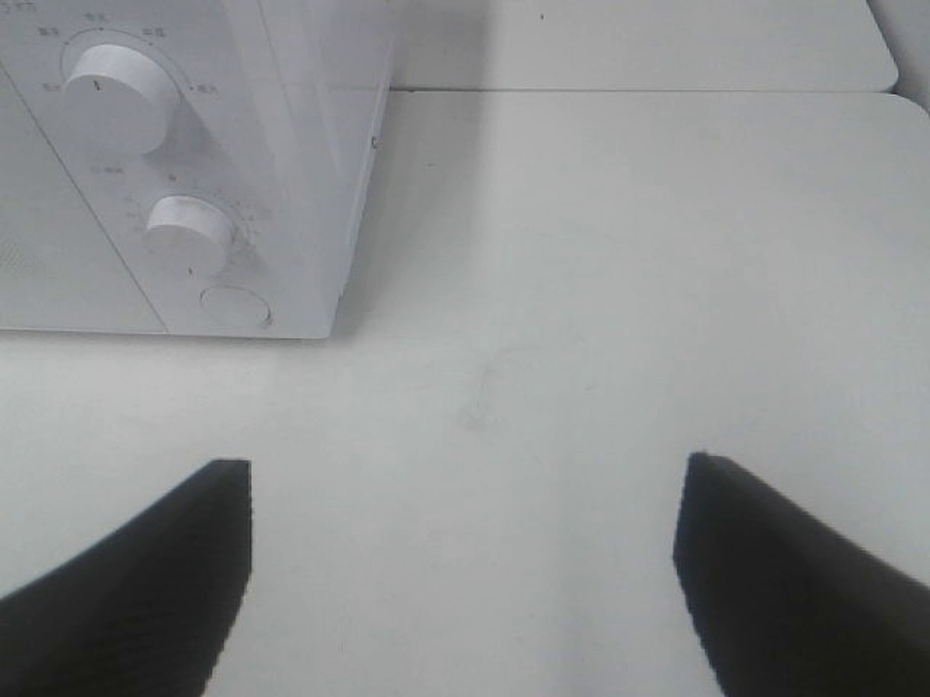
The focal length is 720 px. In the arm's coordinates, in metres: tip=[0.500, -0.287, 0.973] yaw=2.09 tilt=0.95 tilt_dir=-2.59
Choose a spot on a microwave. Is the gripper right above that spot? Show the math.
Microwave: pixel (189, 144)
Where the gripper would land: (478, 688)
Gap right in the picture ~ -0.113 m
Gap up in the picture ~ 0.185 m
Picture right, in the arm's axes = (cos(yaw), sin(yaw)) = (cos(2.09), sin(2.09)) = (-0.496, 0.868)
Picture up, in the arm's axes = (-sin(yaw), cos(yaw)) = (-0.868, -0.496)
Move = gap right * picture right + gap up * picture up = -0.113 * (-0.496, 0.868) + 0.185 * (-0.868, -0.496) = (-0.105, -0.190) m
New position = tip + move = (0.500, -0.287) + (-0.105, -0.190) = (0.395, -0.477) m
Length of the move = sqrt((-0.105)**2 + (-0.190)**2) = 0.217 m
Lined up (within 0.02 m)? 0.217 >= 0.02, so no
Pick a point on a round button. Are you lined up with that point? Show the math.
Round button: pixel (121, 95)
Where the gripper would land: (478, 688)
Gap right in the picture ~ -0.122 m
Gap up in the picture ~ 0.171 m
Picture right, in the arm's axes = (cos(yaw), sin(yaw)) = (cos(2.09), sin(2.09)) = (-0.496, 0.868)
Picture up, in the arm's axes = (-sin(yaw), cos(yaw)) = (-0.868, -0.496)
Move = gap right * picture right + gap up * picture up = -0.122 * (-0.496, 0.868) + 0.171 * (-0.868, -0.496) = (-0.088, -0.191) m
New position = tip + move = (0.500, -0.287) + (-0.088, -0.191) = (0.412, -0.478) m
Length of the move = sqrt((-0.088)**2 + (-0.191)**2) = 0.210 m
Lined up (within 0.02 m)? 0.210 >= 0.02, so no
